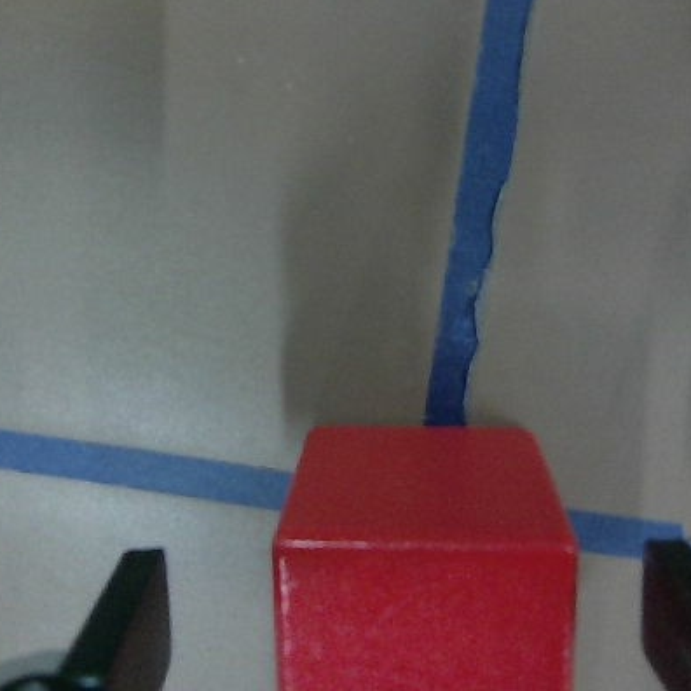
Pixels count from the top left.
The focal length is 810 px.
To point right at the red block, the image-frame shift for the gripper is up.
